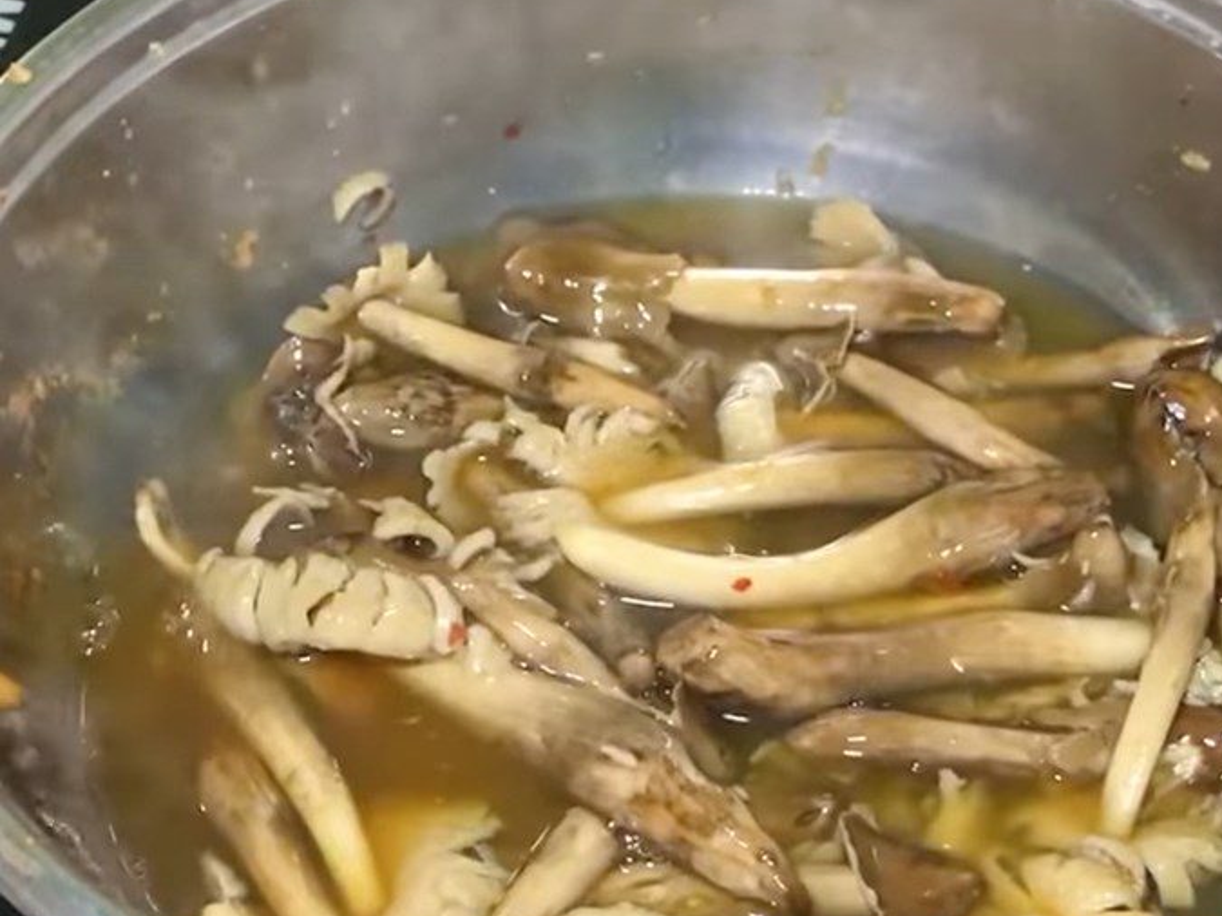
The 3D distance between point (154, 869) and the mushroom @ (859, 553) comes to 0.129 meters.
The camera depth at point (484, 734) is 0.476 meters.
In camera coordinates, the mushroom @ (859, 553) has a depth of 0.492 meters.
The depth of point (154, 869) is 0.466 meters.
Taking depth into account, point (527, 755) and point (484, 734) are 0.009 meters apart.
